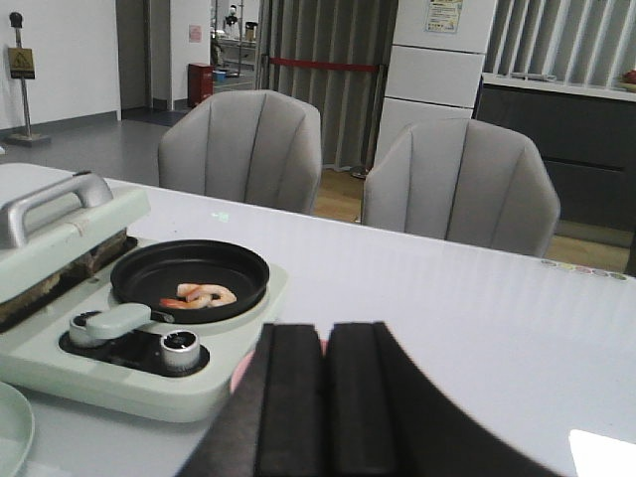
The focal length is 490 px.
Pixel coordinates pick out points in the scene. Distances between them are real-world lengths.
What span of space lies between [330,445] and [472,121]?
1373 millimetres

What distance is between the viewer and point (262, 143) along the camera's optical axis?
1.421m

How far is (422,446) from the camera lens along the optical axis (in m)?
0.069

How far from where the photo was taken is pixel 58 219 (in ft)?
1.614

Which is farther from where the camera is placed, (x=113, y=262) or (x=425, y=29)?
(x=425, y=29)

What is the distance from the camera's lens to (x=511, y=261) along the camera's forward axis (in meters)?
0.845

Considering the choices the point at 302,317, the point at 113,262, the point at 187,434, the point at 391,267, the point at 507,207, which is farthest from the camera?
the point at 507,207

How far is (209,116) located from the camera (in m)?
1.427

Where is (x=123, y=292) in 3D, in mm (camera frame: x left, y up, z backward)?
(189, -65, -486)

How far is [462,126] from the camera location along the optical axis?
1.323 meters

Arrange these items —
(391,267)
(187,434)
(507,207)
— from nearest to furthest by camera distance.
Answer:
(187,434)
(391,267)
(507,207)

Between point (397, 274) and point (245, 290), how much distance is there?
0.289 meters

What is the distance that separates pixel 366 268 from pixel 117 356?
1.402 feet

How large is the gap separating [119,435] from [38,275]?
0.155m

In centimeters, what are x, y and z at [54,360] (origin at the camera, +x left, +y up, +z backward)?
(21.2, -10.8, -40.1)

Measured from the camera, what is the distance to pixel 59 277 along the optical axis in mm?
522

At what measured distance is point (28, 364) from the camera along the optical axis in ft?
1.316

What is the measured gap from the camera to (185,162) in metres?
1.409

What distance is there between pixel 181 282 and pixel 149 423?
16.5 centimetres

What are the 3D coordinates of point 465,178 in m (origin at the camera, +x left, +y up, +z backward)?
(-0.399, 0.129, -1.303)

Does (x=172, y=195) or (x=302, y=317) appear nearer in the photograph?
(x=302, y=317)

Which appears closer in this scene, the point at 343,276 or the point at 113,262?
the point at 113,262

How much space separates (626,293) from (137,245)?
73.2 centimetres
